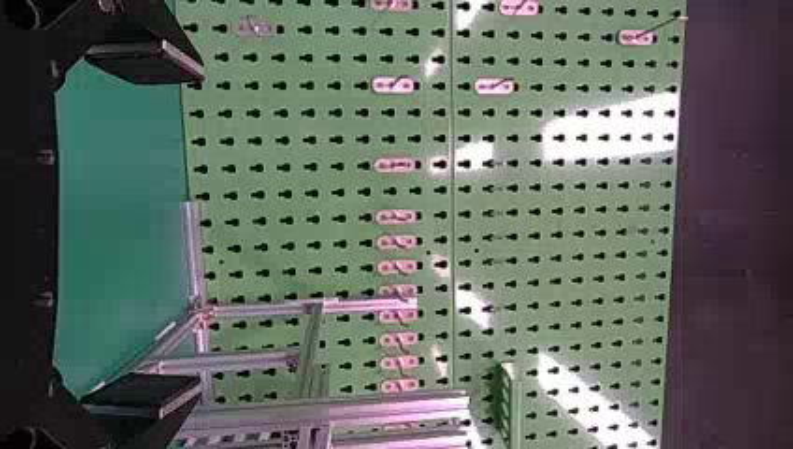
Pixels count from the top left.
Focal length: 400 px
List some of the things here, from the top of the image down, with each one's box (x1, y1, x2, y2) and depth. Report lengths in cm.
1. green pegboard: [178, 0, 685, 447]; 82.0 cm
2. pink pegboard hook: [234, 15, 282, 37]; 72.7 cm
3. pink pegboard hook: [619, 30, 658, 47]; 81.8 cm
4. pink pegboard hook: [372, 75, 419, 95]; 76.6 cm
5. pink pegboard hook: [475, 77, 518, 95]; 79.6 cm
6. pink pegboard hook: [374, 157, 421, 174]; 78.7 cm
7. pink pegboard hook: [376, 210, 419, 224]; 79.6 cm
8. pink pegboard hook: [376, 236, 419, 251]; 80.1 cm
9. pink pegboard hook: [378, 260, 419, 275]; 80.7 cm
10. pink pegboard hook: [380, 284, 419, 299]; 81.5 cm
11. pink pegboard hook: [380, 311, 419, 326]; 81.8 cm
12. pink pegboard hook: [380, 331, 419, 348]; 82.8 cm
13. pink pegboard hook: [380, 355, 421, 370]; 83.1 cm
14. green metal bracket: [492, 363, 524, 449]; 81.8 cm
15. pink pegboard hook: [382, 378, 421, 393]; 83.7 cm
16. aluminum profile frame: [178, 389, 469, 440]; 38.8 cm

